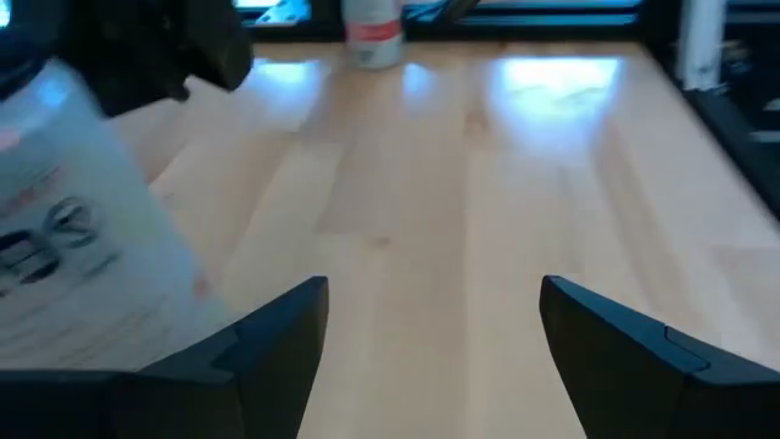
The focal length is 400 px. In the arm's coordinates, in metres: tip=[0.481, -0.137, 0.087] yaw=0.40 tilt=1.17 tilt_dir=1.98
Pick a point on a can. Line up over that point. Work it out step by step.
Can: pixel (372, 43)
Where the gripper would land: (422, 420)
Error right in the image ≈ -0.033 m
Error up in the image ≈ 0.346 m
Image right, in the arm's axes = (cos(yaw), sin(yaw)) = (cos(0.40), sin(0.40)) = (0.921, 0.389)
Image up, in the arm's axes = (-sin(yaw), cos(yaw)) = (-0.389, 0.921)
Move = error right * image right + error up * image up = -0.033 * (0.921, 0.389) + 0.346 * (-0.389, 0.921) = (-0.165, 0.306) m
New position = tip + move = (0.481, -0.137) + (-0.165, 0.306) = (0.316, 0.169) m
Length of the move = sqrt((-0.165)^2 + 0.306^2) = 0.348 m
Lined up to begin with (within 0.02 m)? 0.348 >= 0.02, so no
